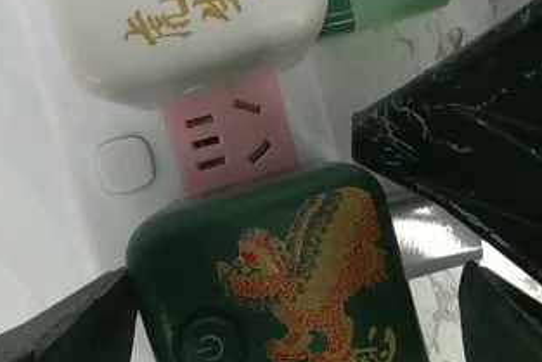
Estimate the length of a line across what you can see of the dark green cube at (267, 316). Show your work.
Physical size ≈ 5.4 cm
Edges: (154, 349), (404, 278)
Size in the image = √((404 − 154)² + (349 − 278)²) = 260 px
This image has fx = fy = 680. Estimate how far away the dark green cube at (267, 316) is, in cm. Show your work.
Depth = focal length × physical size / size in the image = 680 × 5.4 / 260 = 14.1 cm
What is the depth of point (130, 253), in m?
0.140
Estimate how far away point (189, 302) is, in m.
0.139
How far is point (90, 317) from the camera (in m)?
0.120
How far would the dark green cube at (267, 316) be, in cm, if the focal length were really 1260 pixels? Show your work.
Depth = focal length × physical size / size in the image = 1260 × 5.4 / 260 = 26.2 cm
